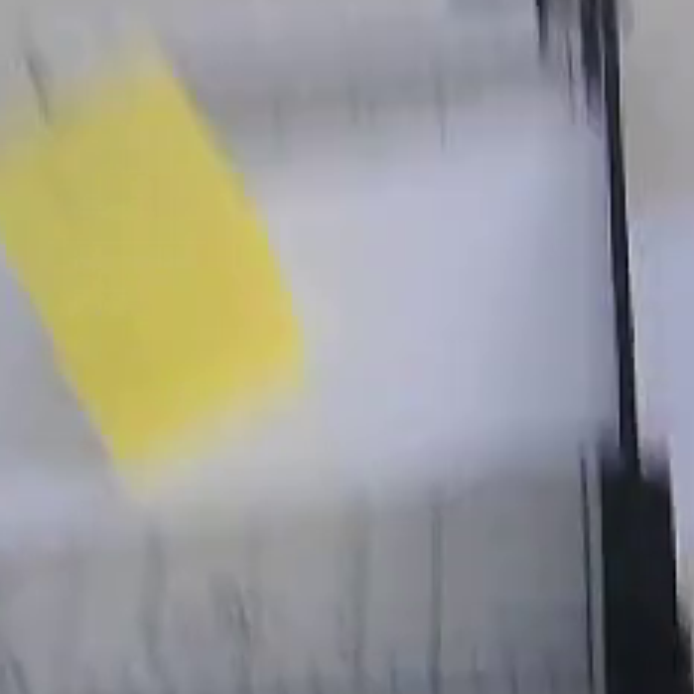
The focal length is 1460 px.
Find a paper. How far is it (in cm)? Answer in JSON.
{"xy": [114, 201], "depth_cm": 39.4}
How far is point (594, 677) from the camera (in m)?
0.375
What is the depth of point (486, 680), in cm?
37.9
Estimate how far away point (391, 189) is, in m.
0.465
